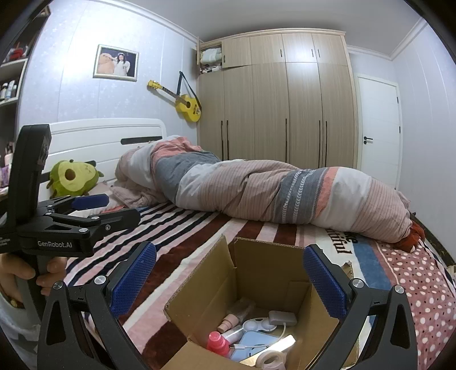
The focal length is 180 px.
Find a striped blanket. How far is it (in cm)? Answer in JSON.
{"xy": [338, 198], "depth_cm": 48.8}
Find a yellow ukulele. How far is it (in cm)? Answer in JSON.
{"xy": [185, 104], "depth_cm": 200.4}
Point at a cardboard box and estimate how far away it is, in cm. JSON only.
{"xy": [268, 274], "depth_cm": 25.3}
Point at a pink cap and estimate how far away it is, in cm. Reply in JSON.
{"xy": [217, 344], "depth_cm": 15.1}
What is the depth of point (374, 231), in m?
0.433
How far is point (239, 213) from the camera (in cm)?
72.2
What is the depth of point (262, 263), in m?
0.249
